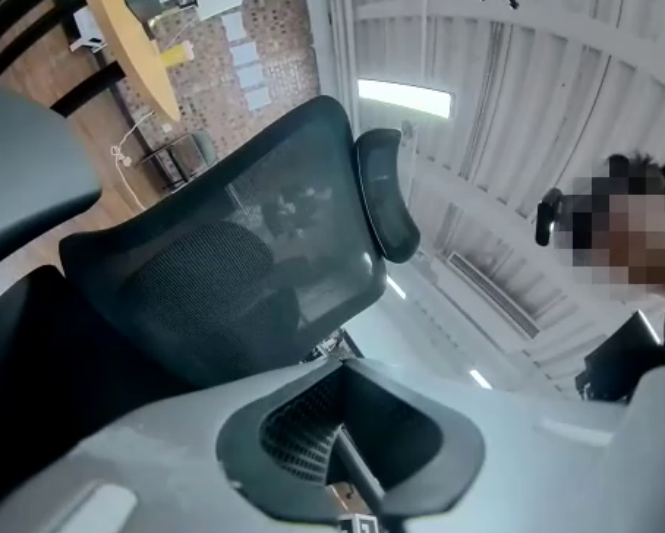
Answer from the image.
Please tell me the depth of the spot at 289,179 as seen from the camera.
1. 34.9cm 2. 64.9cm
1
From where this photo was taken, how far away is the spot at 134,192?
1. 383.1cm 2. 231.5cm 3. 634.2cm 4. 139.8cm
4
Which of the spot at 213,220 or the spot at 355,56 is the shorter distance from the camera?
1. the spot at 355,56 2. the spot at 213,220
2
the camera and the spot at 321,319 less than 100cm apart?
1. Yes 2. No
1
